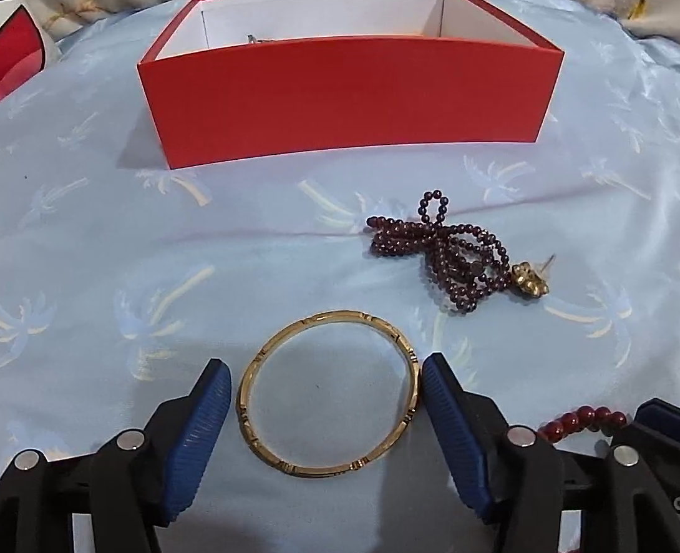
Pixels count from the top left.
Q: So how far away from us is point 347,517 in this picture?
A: The depth is 9.9 cm.
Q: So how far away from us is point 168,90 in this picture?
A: The depth is 15.8 cm.
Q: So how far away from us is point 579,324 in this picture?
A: The depth is 13.8 cm.
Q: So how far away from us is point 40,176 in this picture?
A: The depth is 19.8 cm.
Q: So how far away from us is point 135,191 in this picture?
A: The depth is 18.4 cm.
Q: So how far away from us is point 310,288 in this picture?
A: The depth is 14.8 cm.
